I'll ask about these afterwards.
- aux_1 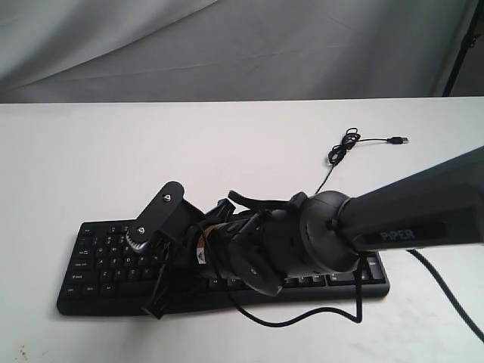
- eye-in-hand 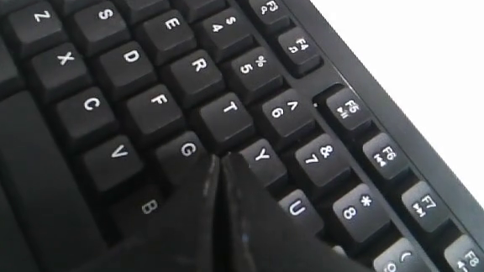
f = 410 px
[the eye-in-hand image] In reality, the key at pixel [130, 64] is 1.7 centimeters wide.
